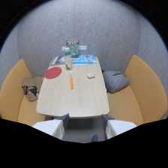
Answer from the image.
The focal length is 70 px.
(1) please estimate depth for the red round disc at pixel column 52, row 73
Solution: 54.5cm
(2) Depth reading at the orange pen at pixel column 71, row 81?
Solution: 45.8cm
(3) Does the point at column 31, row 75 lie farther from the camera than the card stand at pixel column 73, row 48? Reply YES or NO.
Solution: YES
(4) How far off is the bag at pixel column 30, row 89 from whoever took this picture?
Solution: 65.4cm
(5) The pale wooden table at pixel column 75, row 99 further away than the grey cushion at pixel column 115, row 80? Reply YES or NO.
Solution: NO
